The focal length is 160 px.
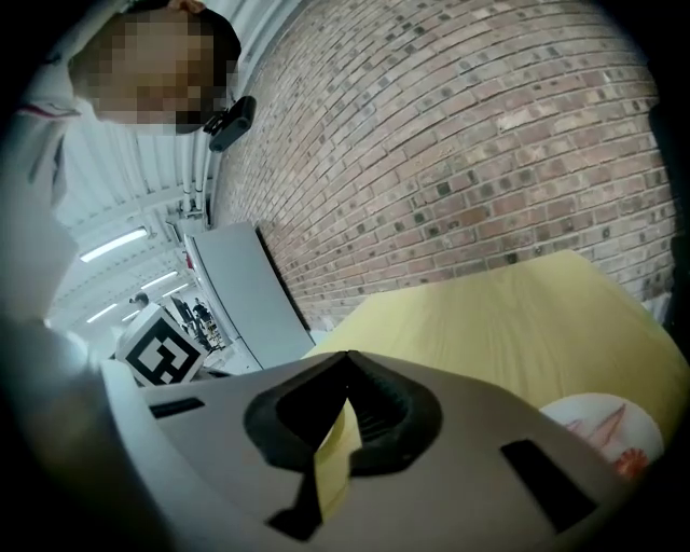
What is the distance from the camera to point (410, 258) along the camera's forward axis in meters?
0.641

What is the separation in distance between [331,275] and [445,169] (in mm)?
779

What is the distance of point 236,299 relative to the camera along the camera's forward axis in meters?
1.082

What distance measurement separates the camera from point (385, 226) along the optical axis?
0.653m

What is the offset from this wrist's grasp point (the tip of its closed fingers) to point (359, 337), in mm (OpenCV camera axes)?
(35, 95, 245)

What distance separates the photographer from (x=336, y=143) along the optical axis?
0.610m

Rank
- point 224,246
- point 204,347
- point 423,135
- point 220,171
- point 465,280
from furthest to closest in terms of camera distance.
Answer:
1. point 204,347
2. point 220,171
3. point 224,246
4. point 423,135
5. point 465,280

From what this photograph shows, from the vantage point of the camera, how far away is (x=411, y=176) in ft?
1.670

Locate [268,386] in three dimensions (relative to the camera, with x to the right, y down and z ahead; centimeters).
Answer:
(-3.6, 5.3, 6.2)

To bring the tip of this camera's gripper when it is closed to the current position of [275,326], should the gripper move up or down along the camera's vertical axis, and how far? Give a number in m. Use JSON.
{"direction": "down", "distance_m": 0.394}

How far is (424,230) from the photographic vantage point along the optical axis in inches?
22.19

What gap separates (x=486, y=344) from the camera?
169 millimetres

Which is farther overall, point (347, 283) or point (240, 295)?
point (240, 295)

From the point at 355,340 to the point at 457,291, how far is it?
0.260 meters

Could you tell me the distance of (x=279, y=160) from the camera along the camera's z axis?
2.797 ft

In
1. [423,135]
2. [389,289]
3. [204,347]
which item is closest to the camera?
[423,135]

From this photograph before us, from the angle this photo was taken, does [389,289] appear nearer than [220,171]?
Yes

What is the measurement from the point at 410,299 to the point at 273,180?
1.116 metres

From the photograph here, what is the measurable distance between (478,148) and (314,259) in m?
0.965

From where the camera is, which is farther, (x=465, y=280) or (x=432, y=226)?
(x=432, y=226)

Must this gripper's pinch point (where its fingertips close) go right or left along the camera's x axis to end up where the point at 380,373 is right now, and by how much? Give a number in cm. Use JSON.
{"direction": "right", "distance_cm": 2.4}

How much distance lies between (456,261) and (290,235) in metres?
0.995

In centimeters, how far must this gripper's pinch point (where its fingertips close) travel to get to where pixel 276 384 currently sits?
5.0

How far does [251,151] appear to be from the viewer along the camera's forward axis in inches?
38.98

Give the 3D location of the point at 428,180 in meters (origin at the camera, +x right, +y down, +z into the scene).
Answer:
(0.279, -0.315, 0.480)

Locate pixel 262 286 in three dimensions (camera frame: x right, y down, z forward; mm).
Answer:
(-696, 114, 1248)

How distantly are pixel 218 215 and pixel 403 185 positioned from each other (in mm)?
2840
